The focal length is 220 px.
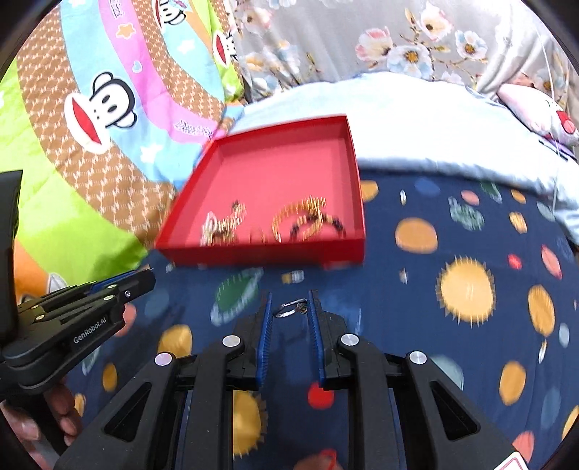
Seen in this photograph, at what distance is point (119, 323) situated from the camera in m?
0.09

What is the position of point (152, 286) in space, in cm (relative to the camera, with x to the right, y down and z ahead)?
(-11.4, 3.6, 15.9)

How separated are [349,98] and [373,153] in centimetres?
51.6

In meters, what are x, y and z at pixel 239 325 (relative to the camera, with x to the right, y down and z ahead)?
(-0.023, 0.036, 0.092)

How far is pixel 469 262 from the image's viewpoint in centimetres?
17.5

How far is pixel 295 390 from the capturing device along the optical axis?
142 mm

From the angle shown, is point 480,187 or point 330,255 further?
point 480,187

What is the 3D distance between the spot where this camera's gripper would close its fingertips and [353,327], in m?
0.07

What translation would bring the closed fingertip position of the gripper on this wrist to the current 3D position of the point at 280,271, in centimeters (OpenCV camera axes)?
(-1.1, -0.8, 9.5)

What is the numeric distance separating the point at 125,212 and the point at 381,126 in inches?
20.19

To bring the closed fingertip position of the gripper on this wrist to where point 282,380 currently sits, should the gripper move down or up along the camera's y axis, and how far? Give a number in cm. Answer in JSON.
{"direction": "down", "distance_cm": 6.9}

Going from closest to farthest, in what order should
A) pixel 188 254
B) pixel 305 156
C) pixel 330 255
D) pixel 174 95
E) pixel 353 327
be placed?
pixel 353 327
pixel 330 255
pixel 188 254
pixel 305 156
pixel 174 95

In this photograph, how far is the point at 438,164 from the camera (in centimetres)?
27.3

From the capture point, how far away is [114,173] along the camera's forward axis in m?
0.31

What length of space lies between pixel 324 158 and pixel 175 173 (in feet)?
0.93

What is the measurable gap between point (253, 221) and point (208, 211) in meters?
0.09

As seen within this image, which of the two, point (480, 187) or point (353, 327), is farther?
point (480, 187)

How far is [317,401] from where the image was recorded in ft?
0.43

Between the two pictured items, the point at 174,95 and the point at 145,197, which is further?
the point at 174,95

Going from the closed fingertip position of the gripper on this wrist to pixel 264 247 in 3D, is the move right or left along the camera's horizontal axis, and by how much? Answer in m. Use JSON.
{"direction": "left", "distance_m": 0.025}

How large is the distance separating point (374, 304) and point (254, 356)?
133 millimetres

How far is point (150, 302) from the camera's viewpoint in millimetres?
232

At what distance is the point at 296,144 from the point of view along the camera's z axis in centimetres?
36.2

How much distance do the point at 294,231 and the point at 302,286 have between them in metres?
0.07

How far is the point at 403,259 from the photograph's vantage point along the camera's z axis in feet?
0.66

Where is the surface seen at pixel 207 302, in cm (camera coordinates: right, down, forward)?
(-8.6, 6.2, 21.7)

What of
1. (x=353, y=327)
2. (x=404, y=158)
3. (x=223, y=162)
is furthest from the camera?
(x=223, y=162)
